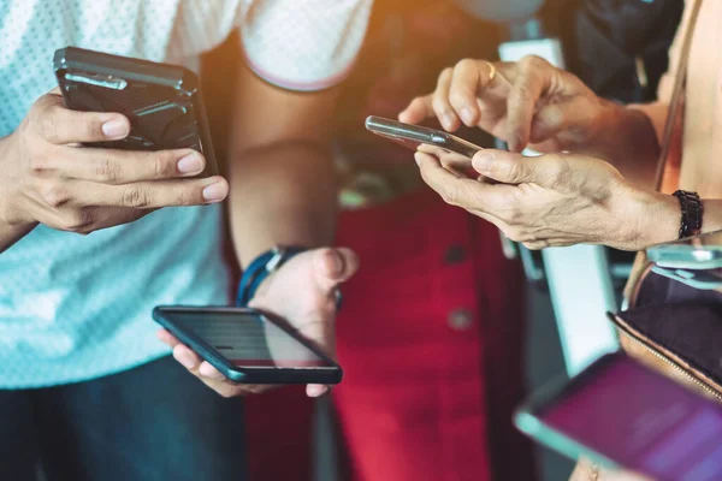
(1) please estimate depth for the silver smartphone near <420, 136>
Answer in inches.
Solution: 33 inches
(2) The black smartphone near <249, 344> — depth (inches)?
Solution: 37 inches
